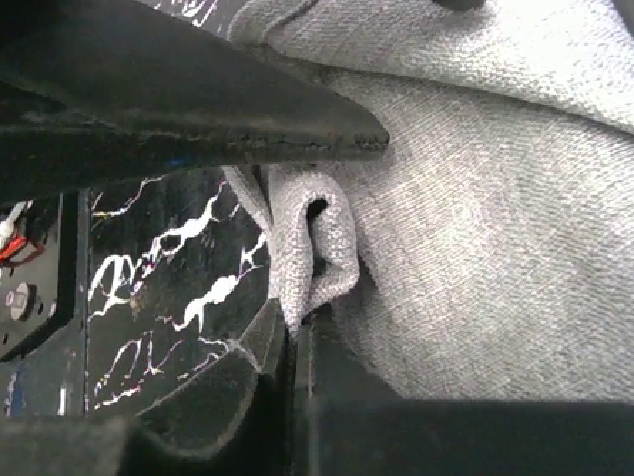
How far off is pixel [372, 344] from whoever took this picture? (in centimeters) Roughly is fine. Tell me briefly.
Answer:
About 15 cm.
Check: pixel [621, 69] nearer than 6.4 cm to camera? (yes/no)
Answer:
No
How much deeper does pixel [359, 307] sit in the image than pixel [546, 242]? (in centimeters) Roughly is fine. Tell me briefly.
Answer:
3 cm behind.
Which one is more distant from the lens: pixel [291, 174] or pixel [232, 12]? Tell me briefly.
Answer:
Farther: pixel [232, 12]
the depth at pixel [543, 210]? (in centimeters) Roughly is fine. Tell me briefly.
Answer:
Its depth is about 12 cm.
